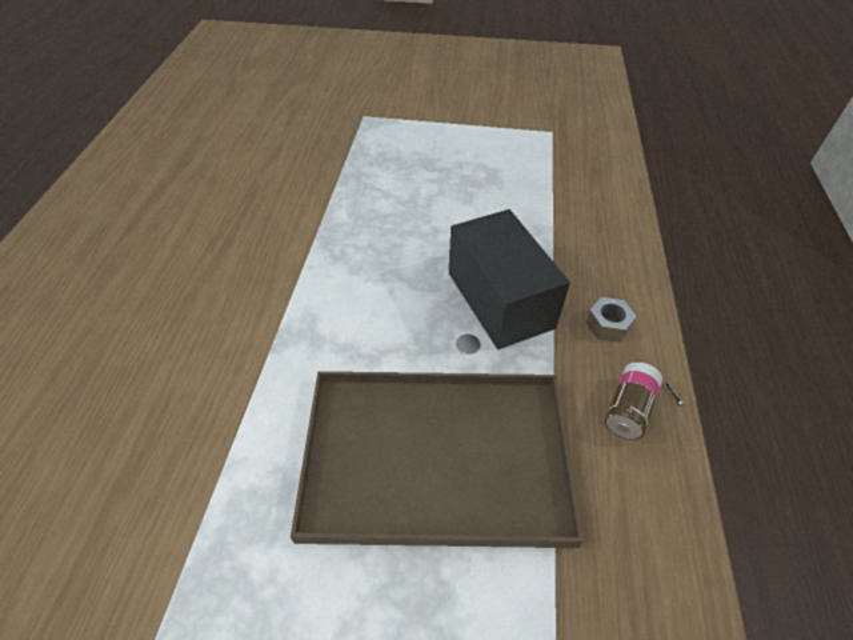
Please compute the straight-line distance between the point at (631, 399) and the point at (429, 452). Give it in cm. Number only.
17.6
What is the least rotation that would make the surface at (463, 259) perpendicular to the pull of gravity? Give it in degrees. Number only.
90
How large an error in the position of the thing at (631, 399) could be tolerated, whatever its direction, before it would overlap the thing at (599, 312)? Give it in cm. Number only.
4.2
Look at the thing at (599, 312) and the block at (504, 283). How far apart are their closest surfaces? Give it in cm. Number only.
3.2
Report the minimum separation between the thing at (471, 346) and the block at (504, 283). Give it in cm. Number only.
1.1
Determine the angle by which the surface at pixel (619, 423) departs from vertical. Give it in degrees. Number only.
1
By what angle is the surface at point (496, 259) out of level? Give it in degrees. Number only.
0
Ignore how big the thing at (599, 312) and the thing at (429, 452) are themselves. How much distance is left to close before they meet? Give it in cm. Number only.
7.5
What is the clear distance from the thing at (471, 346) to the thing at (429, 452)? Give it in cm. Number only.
3.2
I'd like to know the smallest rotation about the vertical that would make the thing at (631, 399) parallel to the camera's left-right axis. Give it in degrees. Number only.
61
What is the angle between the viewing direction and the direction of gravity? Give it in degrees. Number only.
39
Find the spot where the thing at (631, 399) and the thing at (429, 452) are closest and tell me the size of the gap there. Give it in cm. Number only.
3.6
